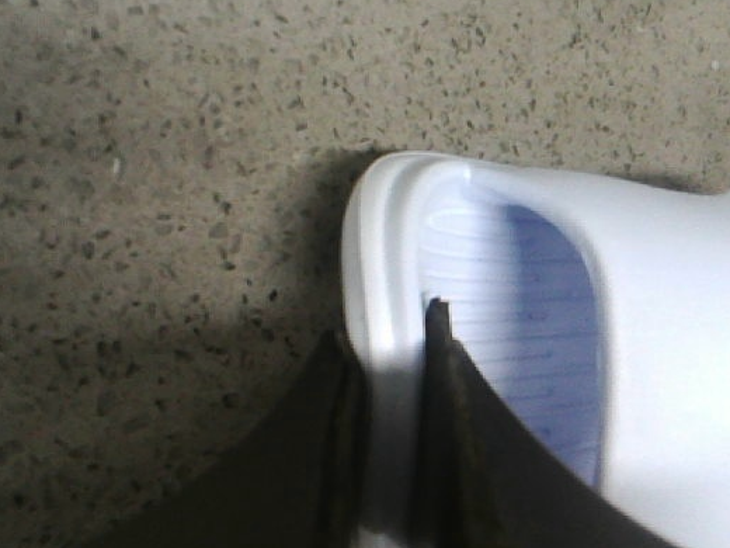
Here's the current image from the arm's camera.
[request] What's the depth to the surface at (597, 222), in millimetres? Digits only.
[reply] 146
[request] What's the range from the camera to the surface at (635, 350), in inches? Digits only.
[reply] 5.6
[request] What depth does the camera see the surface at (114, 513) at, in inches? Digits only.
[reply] 4.5
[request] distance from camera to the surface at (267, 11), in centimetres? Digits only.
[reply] 13.2
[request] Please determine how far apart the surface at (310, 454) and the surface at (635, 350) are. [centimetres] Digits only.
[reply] 8.9
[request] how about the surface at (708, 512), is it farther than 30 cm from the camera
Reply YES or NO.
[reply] NO.
